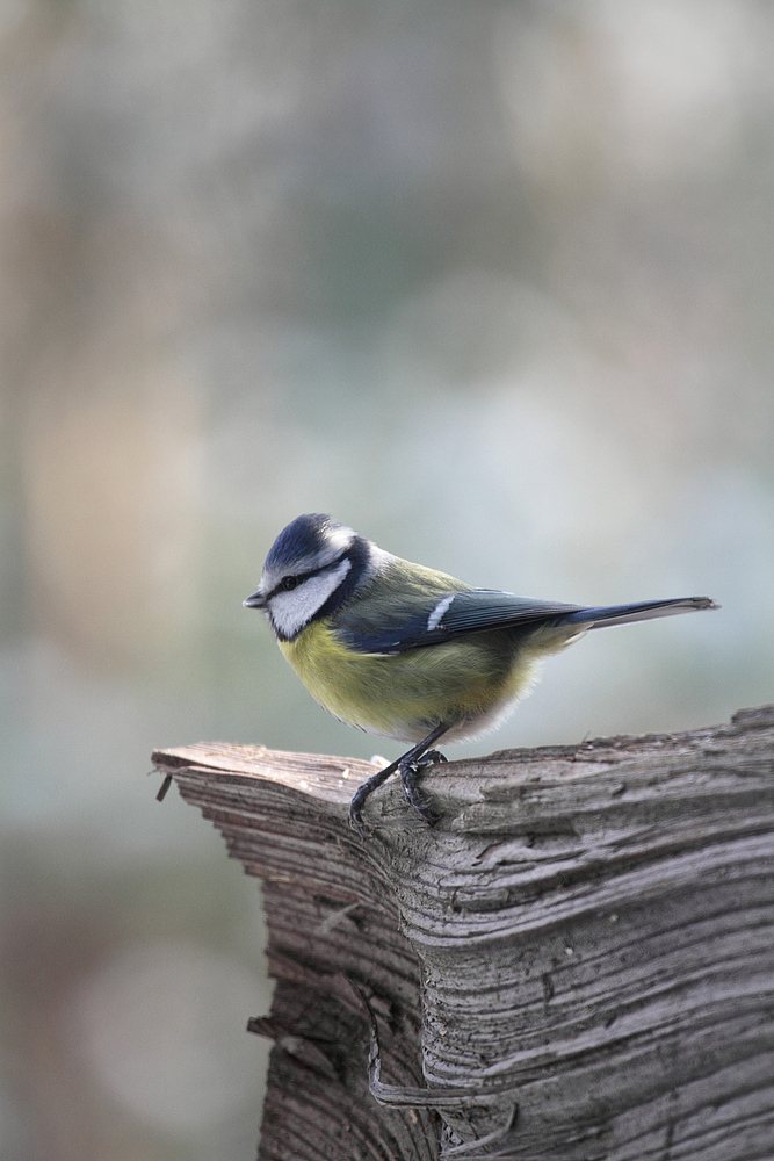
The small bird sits 0.35 metres from the camera.
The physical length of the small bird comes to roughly 0.11 metres.
